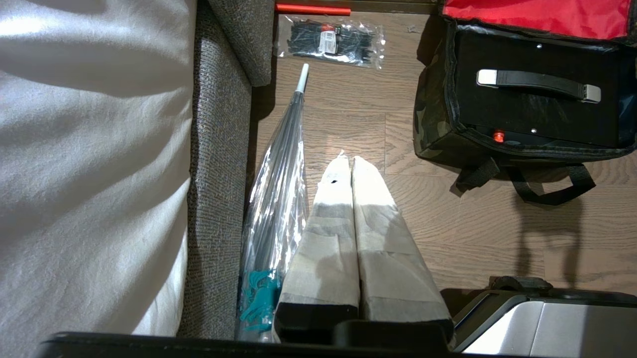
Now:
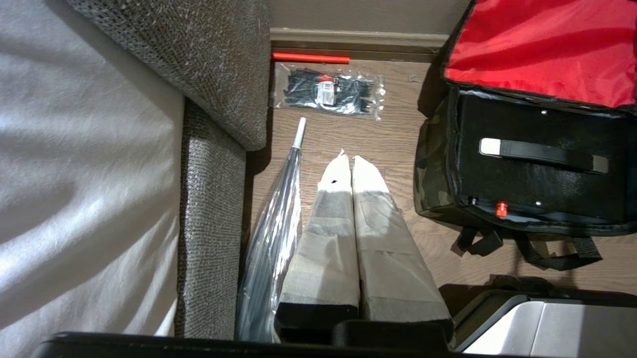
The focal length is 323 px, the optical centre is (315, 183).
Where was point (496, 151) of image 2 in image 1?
[493, 81]
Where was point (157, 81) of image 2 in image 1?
out of view
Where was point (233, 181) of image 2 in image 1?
[240, 105]
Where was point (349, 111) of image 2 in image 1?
[350, 60]
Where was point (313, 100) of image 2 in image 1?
[316, 49]
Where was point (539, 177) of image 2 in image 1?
[534, 107]
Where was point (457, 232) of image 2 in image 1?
[455, 174]
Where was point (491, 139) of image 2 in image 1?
[488, 70]
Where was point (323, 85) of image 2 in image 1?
[325, 34]
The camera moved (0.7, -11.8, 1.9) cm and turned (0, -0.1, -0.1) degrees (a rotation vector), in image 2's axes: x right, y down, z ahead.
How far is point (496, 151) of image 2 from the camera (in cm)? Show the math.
Match in image 1: (493, 81)
Lens distortion: small
With the camera's turn undone = (493, 81) rotated by (0, 0.1, 0.1) degrees = (494, 81)
Shift in y = 81 - 151 = -70 px
Pixels from centre = 81 - 183 = -102 px
Depth = (focal length * move down - pixels from centre * move ahead) / shift = (323 * (-11.8) - (-102) * 1.9) / (-70) = (-3811.4 - (-193.8)) / (-70) = -3617.6 / (-70) = 51.7 cm
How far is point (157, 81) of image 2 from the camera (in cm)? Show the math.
Match in image 1: out of view, so can't triangulate
Estimated depth ≈ 27.0 cm
